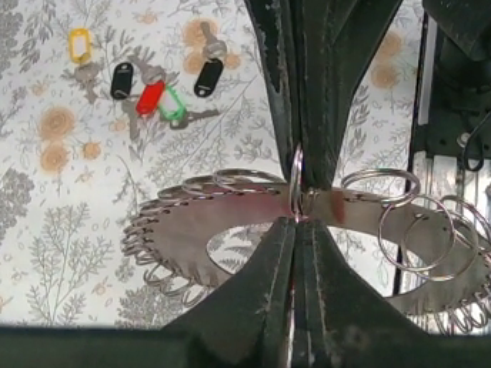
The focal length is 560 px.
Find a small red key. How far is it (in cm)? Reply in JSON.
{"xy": [152, 93], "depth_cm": 58.1}
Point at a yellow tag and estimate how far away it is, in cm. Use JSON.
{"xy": [79, 39], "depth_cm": 62.7}
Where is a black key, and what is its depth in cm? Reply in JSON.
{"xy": [209, 76], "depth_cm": 58.9}
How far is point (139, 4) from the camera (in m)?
0.644
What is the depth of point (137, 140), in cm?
56.6
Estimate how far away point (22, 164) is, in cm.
56.5
